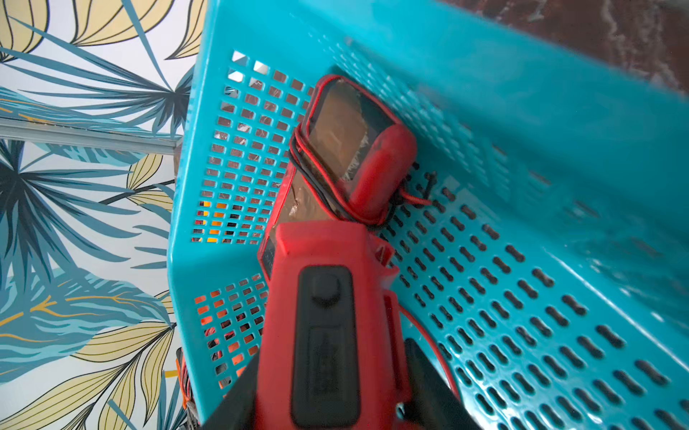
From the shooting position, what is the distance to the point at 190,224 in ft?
0.72

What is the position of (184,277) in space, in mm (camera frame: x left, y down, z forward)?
(152, 61, 239)

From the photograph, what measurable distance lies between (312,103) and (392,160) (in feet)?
0.25

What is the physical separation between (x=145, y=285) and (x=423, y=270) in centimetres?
74.6

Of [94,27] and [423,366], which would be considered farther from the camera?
[94,27]

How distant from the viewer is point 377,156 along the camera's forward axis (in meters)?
0.13

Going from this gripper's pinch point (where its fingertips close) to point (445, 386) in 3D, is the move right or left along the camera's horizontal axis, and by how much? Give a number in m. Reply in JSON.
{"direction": "right", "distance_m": 0.030}

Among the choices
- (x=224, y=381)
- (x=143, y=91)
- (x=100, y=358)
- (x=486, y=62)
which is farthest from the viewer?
(x=100, y=358)

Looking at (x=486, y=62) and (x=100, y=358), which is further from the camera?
(x=100, y=358)

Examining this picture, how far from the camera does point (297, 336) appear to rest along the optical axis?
68 mm

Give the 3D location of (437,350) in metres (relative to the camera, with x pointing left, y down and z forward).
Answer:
(-0.065, 0.085, 0.158)

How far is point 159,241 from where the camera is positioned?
2.166 ft

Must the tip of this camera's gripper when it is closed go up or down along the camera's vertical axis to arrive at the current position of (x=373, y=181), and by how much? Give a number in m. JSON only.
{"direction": "up", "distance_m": 0.067}

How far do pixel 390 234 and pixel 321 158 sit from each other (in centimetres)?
7.3

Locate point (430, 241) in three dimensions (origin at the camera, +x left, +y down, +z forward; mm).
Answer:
(-61, 18, 161)

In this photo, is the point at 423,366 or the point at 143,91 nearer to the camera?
the point at 423,366

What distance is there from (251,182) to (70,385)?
71.2cm

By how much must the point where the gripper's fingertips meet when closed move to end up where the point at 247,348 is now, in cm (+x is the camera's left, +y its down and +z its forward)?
(8.1, 6.3, 12.0)

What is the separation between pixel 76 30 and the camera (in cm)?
26.8

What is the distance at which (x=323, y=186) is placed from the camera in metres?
0.16

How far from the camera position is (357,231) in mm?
86

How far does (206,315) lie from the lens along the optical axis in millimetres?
224

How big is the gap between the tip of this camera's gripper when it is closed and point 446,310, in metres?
0.10

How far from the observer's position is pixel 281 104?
0.603 feet

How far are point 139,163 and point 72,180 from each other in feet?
0.43

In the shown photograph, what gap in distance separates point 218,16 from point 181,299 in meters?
0.22

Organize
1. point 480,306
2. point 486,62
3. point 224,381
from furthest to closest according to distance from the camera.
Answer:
point 224,381 > point 480,306 > point 486,62
